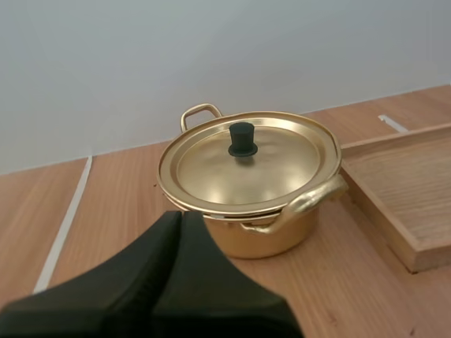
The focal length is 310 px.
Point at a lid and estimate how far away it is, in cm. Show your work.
Location: (243, 165)
Endpoints: (162, 156), (337, 172)
Span in pixels = √((337 - 162)² + (172 - 156)²) = 176 px
Physical span ≈ 16.6 cm
Depth = focal length · physical span / span in pixels = 310 · 16.6 / 176 = 29.2 cm
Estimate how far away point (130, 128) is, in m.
0.485
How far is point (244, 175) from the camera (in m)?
0.262
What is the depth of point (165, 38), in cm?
42.5
